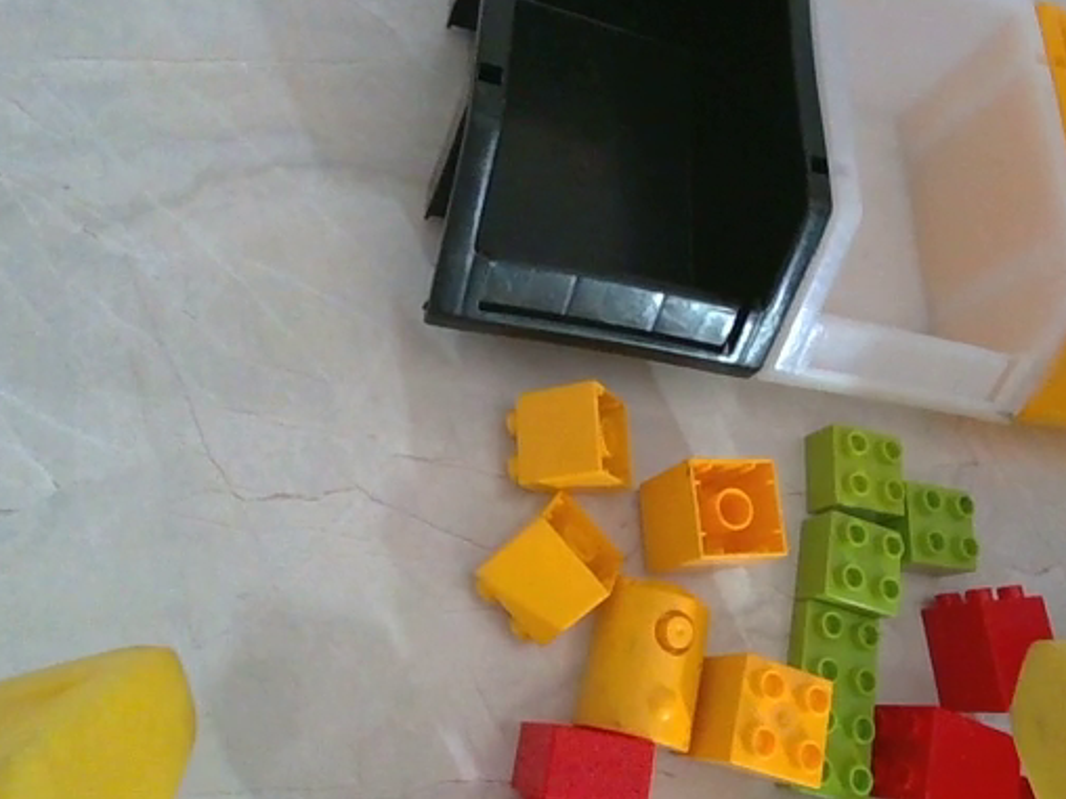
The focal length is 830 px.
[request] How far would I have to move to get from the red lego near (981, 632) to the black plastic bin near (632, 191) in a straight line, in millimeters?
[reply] ~214 mm
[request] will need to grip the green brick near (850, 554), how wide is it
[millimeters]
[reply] ~36 mm
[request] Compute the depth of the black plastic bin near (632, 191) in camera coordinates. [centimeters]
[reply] ~33.7 cm
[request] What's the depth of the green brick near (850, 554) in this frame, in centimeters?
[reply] ~29.7 cm
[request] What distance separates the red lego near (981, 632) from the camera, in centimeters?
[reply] ~29.8 cm
